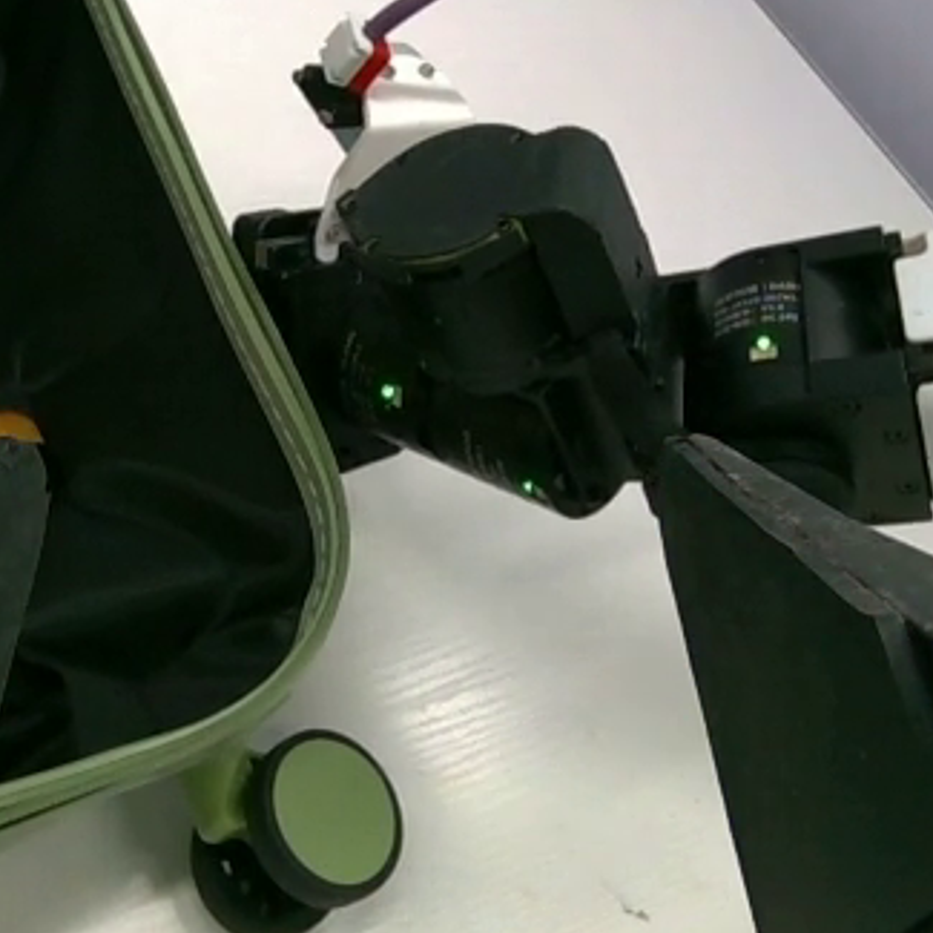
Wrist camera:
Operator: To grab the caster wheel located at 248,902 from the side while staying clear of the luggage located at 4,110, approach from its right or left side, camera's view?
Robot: right
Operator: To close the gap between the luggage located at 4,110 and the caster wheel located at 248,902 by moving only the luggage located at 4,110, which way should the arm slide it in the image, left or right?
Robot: right
